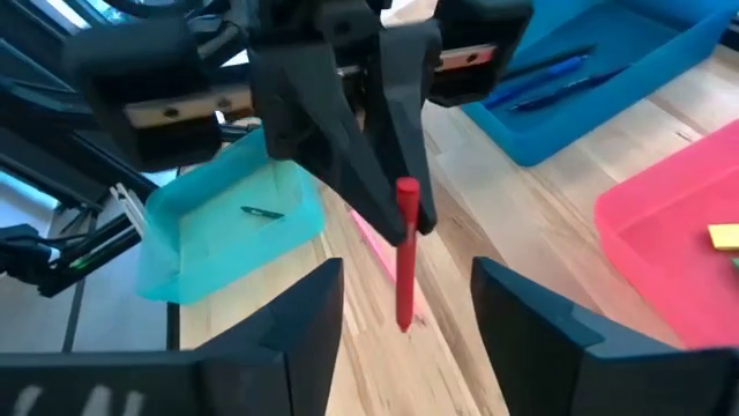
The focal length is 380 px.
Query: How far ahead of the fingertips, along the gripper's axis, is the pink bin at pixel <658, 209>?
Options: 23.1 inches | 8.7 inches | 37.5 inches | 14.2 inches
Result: 8.7 inches
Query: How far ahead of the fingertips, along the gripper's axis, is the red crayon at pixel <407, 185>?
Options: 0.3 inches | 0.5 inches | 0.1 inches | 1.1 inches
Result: 1.1 inches
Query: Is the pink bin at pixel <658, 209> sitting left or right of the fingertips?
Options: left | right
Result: right
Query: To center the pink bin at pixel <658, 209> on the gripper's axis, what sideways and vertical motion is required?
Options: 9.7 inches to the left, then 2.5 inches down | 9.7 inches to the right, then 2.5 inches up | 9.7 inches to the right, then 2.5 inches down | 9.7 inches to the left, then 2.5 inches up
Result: 9.7 inches to the right, then 2.5 inches down
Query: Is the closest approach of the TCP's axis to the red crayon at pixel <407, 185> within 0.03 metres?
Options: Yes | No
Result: Yes
